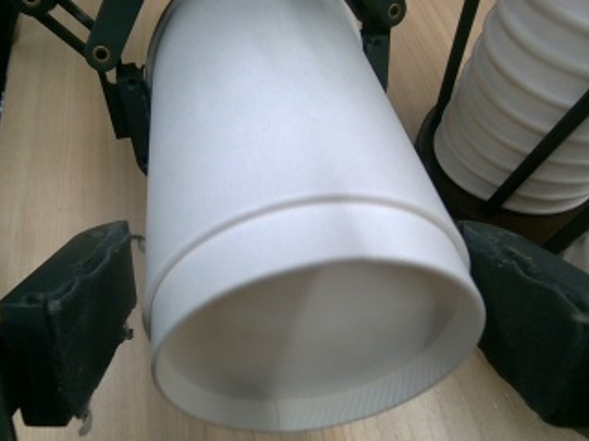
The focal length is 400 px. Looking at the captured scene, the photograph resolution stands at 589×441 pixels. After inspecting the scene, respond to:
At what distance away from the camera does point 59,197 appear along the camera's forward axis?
0.24 metres

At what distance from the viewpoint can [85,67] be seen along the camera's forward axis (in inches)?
11.60

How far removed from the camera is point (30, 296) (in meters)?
0.06

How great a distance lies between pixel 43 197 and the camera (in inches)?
9.36

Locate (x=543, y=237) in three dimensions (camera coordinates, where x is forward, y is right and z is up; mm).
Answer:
(216, 127, -9)

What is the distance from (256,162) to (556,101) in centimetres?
14.8

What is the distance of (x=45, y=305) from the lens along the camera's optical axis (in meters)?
0.06

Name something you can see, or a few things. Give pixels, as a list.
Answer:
- cup (311, 359)

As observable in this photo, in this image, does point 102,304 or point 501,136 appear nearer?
point 102,304

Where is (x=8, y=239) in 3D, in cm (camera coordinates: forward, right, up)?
(22.3, -17.1, -1.2)

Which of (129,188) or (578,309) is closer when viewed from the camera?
(578,309)

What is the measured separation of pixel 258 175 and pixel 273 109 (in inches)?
0.59

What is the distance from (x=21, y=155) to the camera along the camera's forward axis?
0.832 ft

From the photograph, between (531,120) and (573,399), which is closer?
(573,399)

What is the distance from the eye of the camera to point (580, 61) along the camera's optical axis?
0.15 m

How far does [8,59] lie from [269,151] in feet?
1.16

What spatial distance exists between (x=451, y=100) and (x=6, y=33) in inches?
13.55

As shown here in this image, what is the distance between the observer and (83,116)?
27.0 centimetres
